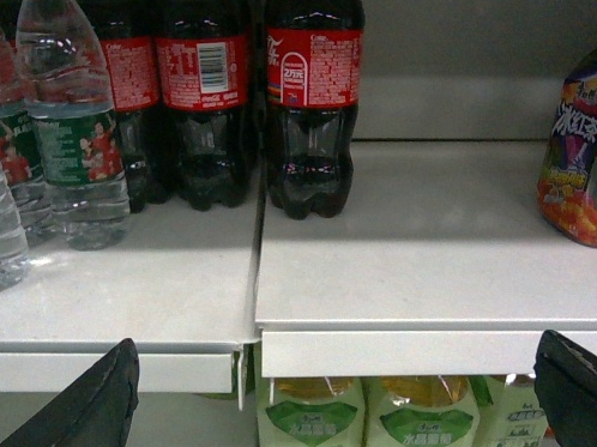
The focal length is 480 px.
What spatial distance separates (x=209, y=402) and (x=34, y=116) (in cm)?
38.2

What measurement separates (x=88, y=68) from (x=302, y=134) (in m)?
0.17

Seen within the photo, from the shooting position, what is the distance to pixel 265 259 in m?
0.37

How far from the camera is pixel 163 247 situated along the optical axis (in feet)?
1.32

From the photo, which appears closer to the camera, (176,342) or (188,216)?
(176,342)

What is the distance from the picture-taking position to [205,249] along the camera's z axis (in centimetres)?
40.2

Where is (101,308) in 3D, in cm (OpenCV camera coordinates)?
(-13.9, 6.0, 33.1)

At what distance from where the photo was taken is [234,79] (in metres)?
0.42

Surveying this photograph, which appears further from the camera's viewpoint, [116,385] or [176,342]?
[176,342]

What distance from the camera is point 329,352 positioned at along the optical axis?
0.31 meters

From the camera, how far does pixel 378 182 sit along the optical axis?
1.663 feet

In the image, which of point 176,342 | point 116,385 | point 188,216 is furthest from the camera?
point 188,216

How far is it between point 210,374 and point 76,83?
23.3 centimetres

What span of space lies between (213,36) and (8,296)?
257mm

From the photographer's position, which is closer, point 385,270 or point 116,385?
point 116,385

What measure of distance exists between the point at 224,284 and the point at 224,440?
257 mm

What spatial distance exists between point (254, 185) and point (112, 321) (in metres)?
0.22

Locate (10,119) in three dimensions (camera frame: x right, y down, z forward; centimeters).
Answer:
(-21.4, -7.8, 35.3)

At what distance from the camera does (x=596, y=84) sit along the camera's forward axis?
0.38m

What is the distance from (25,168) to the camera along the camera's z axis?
14.53 inches

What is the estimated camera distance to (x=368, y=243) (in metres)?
0.40

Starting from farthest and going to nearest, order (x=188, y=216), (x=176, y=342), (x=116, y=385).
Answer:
1. (x=188, y=216)
2. (x=176, y=342)
3. (x=116, y=385)

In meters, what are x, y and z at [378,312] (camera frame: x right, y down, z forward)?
(0.053, 0.060, 0.319)
